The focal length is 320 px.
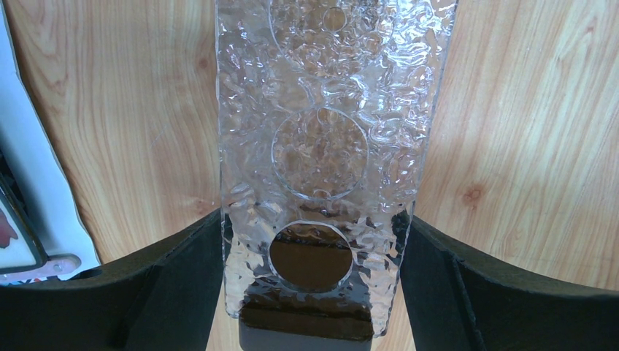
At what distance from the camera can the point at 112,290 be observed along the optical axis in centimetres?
6.1

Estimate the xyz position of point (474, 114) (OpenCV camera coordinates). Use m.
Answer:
(0.089, -0.036, 0.175)

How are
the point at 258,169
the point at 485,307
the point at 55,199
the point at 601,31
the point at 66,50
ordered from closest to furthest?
the point at 485,307 → the point at 258,169 → the point at 601,31 → the point at 66,50 → the point at 55,199

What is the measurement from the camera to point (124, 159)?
20.3 cm

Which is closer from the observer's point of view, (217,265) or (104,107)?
(217,265)

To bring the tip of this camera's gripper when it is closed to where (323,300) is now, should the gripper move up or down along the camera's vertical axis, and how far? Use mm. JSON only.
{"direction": "down", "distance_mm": 32}

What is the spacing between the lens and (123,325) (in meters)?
0.06

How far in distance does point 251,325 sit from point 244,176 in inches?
2.41

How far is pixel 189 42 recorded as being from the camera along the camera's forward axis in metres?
0.17

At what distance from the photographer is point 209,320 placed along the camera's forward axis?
0.388 feet

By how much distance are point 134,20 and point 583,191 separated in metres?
0.28

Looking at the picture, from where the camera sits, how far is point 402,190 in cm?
11.5

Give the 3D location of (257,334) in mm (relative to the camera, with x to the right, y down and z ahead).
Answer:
(-24, 64, 128)

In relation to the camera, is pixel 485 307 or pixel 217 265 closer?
pixel 485 307

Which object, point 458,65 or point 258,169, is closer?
point 258,169

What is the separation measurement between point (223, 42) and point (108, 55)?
120 millimetres

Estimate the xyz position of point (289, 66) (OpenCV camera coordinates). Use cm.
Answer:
(-0.8, -3.7, 10.3)

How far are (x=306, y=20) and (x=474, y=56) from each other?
4.28 inches

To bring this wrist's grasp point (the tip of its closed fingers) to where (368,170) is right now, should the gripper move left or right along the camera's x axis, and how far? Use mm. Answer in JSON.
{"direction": "right", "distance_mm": 20}

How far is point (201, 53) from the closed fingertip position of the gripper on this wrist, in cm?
10.9

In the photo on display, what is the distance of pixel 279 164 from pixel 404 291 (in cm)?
7.5

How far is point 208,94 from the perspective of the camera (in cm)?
18.3

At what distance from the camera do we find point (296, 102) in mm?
107

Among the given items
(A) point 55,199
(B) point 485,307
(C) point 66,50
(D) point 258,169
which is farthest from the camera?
(A) point 55,199

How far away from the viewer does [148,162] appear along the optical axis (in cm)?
20.3

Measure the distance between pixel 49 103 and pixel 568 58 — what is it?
29.7 cm

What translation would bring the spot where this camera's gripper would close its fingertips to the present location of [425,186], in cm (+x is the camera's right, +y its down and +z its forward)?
(6.9, -1.3, 4.4)
